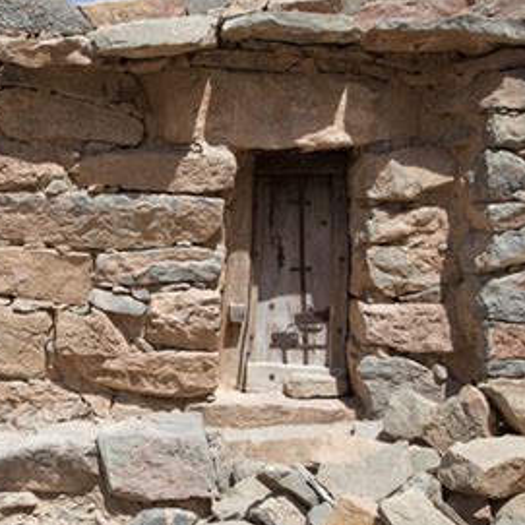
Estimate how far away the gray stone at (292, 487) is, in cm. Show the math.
Endpoints: (259, 470), (321, 500)
Real size ≈ 30.4 cm
Size in pixels = √((321 - 259)² + (500 - 470)²) = 69 px
Focal length ≈ 760 px
Depth = focal length · real size / size in pixels = 760 · 30.4 / 69 = 334.8 cm
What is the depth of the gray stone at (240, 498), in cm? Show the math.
Endpoints: (216, 519), (260, 481)
Real size ≈ 26.1 cm
Size in pixels = √((260 - 216)² + (519 - 481)²) = 58 px
Depth = focal length · real size / size in pixels = 760 · 26.1 / 58 = 342.0 cm
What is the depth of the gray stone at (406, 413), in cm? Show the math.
Endpoints: (419, 392), (393, 438)
Real size ≈ 26.3 cm
Size in pixels = √((419 - 393)² + (438 - 392)²) = 53 px
Depth = focal length · real size / size in pixels = 760 · 26.3 / 53 = 377.1 cm
